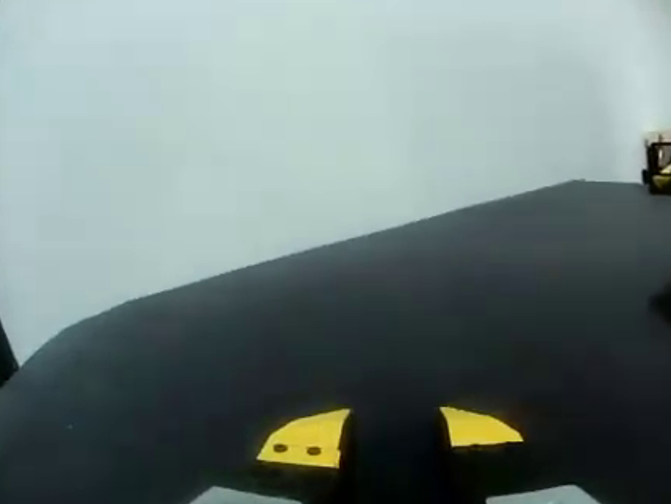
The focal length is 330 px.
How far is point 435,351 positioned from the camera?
0.526 feet

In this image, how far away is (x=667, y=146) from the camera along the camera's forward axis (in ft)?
1.24

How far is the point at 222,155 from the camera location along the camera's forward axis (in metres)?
0.47

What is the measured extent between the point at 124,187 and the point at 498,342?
0.52m

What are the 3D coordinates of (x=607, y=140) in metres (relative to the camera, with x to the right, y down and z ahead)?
(0.821, -0.370, 0.725)

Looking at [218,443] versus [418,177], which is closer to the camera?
[218,443]

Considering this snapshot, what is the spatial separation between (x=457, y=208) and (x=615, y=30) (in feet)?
3.72

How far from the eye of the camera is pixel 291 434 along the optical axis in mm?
94

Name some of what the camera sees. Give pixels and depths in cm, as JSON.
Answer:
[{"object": "black table", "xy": [402, 329], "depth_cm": 19.4}, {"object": "pale wall", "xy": [322, 94], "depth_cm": 49.7}]

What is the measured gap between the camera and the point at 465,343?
159mm

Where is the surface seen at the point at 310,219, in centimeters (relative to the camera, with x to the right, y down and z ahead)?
(-4.0, -5.0, 52.2)

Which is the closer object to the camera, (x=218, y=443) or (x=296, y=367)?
(x=218, y=443)

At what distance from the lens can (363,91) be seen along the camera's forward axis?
1.689ft

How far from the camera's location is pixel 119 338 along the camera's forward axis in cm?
30.0

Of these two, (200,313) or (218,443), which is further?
(200,313)

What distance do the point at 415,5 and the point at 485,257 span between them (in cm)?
54.8

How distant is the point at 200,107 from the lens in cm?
44.7

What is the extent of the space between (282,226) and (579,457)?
482 mm
